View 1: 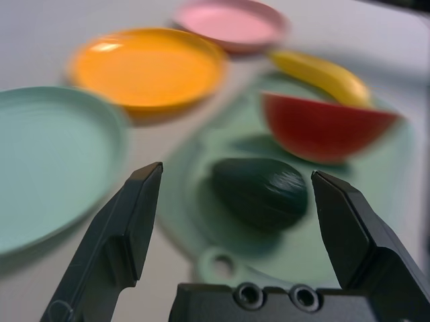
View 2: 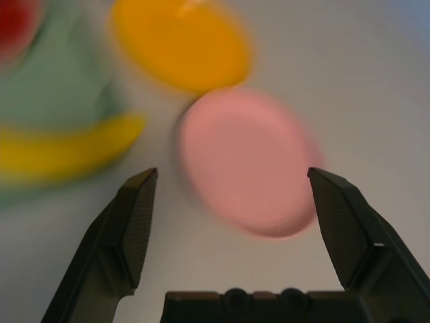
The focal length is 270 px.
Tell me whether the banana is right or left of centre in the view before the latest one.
Right

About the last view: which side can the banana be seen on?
Left

